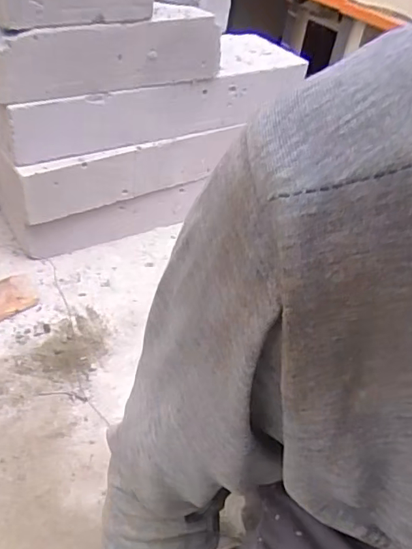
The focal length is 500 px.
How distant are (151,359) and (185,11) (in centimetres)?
78.9

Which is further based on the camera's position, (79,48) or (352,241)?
(79,48)

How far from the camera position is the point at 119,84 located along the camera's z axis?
2.846 feet

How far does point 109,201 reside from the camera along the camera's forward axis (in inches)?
38.29

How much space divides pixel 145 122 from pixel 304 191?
2.804 ft

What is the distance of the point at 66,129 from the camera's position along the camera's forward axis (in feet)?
2.808

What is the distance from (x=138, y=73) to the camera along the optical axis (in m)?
0.878

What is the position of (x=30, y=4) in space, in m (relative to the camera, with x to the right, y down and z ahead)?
(-0.254, -0.377, 0.722)

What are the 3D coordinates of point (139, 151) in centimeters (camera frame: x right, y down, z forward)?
(-13.2, -22.3, 94.8)

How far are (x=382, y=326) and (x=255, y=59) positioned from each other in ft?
3.254

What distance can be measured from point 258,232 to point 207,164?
957mm

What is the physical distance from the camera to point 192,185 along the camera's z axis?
1.092 metres

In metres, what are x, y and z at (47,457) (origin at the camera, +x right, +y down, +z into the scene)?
(-0.222, 0.255, 0.644)

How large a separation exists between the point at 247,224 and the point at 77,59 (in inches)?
30.24

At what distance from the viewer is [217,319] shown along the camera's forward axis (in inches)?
6.53

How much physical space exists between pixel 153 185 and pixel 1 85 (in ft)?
1.165

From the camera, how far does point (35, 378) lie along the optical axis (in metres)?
0.746

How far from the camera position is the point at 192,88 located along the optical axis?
0.953 metres

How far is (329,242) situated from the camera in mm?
132
